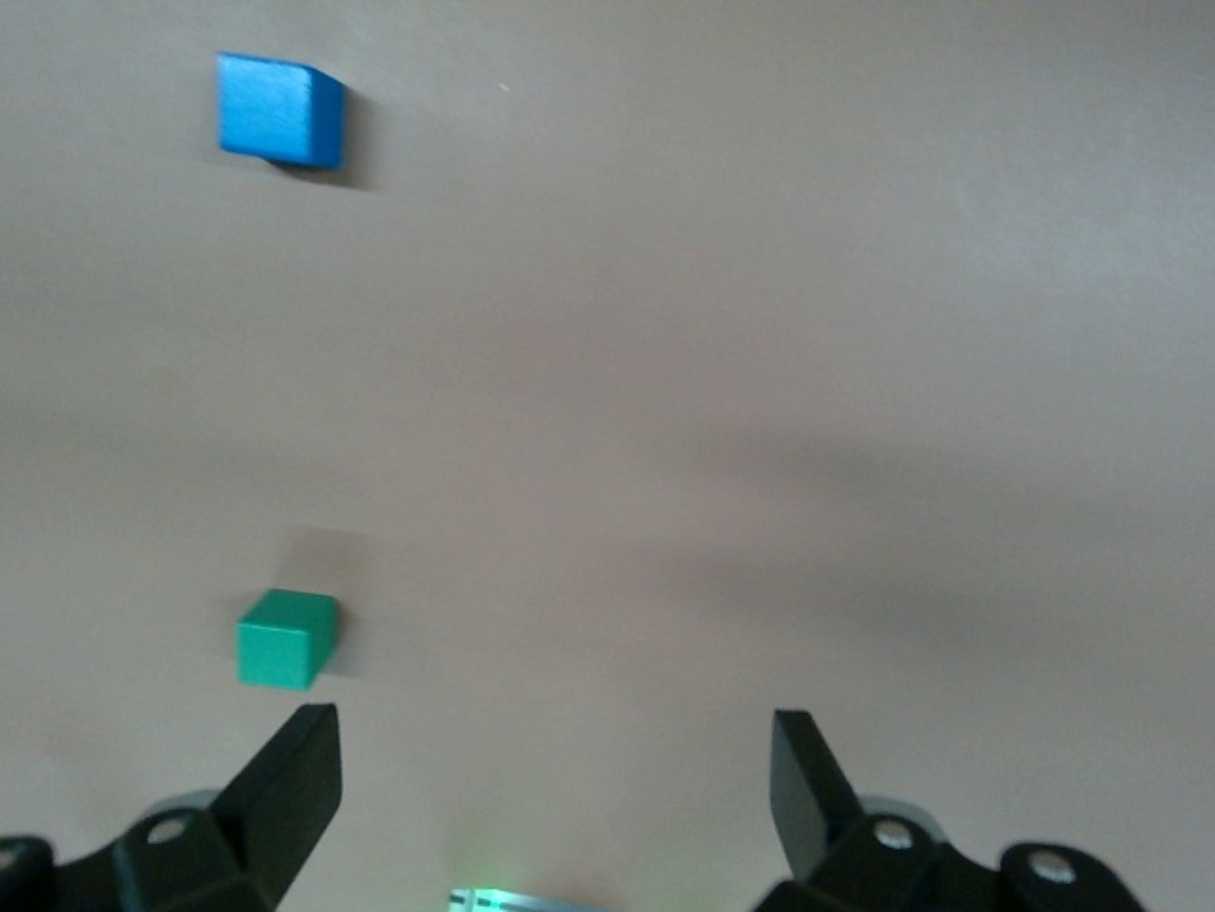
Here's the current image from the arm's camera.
1. Suppose the gripper picks items starting from the bottom of the frame and working up. Which of the green cube @ (289, 631) or the blue block @ (280, 105) does it pick first?
The green cube.
2. If the image is split into two equal columns numbered 0 and 1 from the left, which holds the blue block @ (280, 105), column 0 or column 1?
Column 0.
